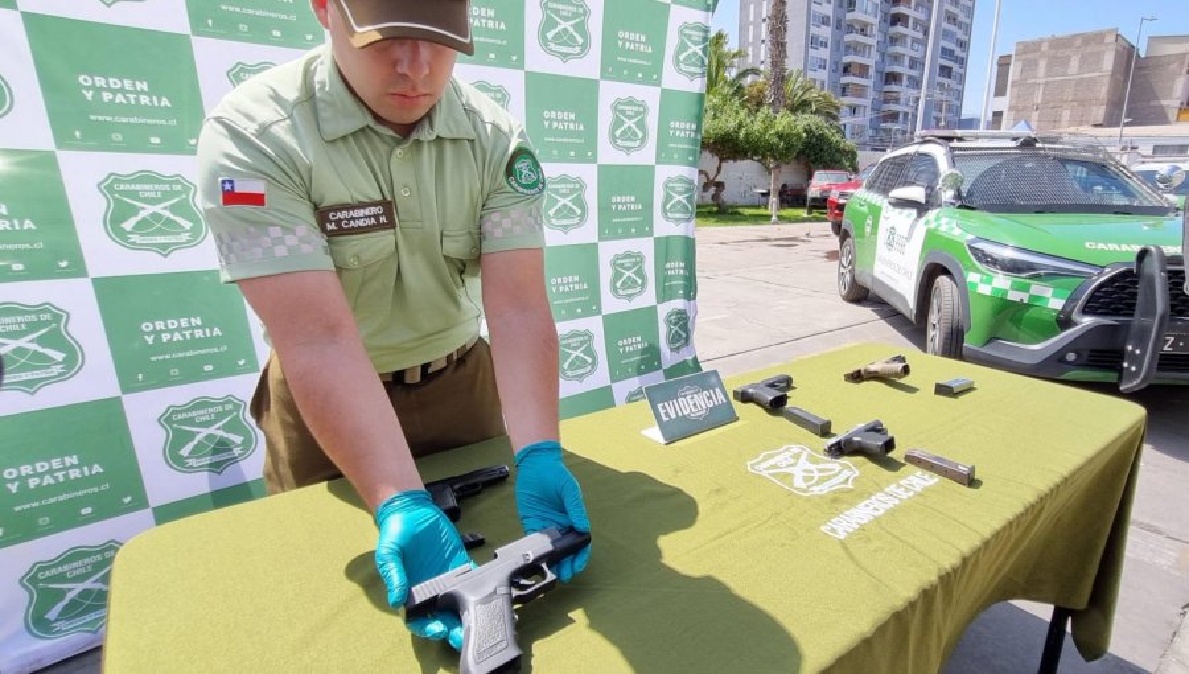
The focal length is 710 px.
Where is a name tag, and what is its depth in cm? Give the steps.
Position in the image: (357, 218)
Edges: (319, 222), (395, 214)
Size in pixels = √((395 − 319)² + (222 − 214)²) = 76 px
Real size ≈ 11.2 cm
Distance from the camera = focal length × real size ÷ size in pixels = 710 × 11.2 ÷ 76 = 104.6 cm
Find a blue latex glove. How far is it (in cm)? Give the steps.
Position in the image: (419, 557)
Edges: (402, 492), (456, 649)
Size in pixels = √((456 − 402)² + (649 − 492)²) = 166 px
Real size ≈ 19.6 cm
Distance from the camera = focal length × real size ÷ size in pixels = 710 × 19.6 ÷ 166 = 83.8 cm
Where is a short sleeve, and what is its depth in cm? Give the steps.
Position in the image: (255, 205)
Edges: (208, 119), (292, 270)
Size in pixels = √((292 − 208)² + (270 − 119)²) = 173 px
Real size ≈ 22.3 cm
Distance from the camera = focal length × real size ÷ size in pixels = 710 × 22.3 ÷ 173 = 91.5 cm
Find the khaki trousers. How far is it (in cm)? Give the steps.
Position in the image: (415, 409)
Edges: (264, 440), (497, 395)
Size in pixels = √((497 − 264)² + (440 − 395)²) = 237 px
Real size ≈ 42.8 cm
Distance from the camera = focal length × real size ÷ size in pixels = 710 × 42.8 ÷ 237 = 128.2 cm
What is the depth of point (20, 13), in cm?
137.3
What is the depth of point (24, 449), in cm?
151.3
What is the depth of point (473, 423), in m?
1.317
